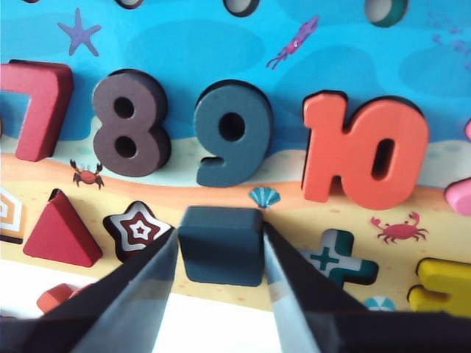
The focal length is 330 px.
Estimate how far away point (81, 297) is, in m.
0.066
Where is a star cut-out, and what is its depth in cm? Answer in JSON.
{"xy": [137, 230], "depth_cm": 16.9}
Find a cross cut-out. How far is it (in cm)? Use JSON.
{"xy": [338, 256], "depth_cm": 15.2}
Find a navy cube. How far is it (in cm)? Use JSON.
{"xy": [221, 246], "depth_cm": 11.6}
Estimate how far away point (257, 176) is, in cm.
14.0
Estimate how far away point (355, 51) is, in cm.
11.5
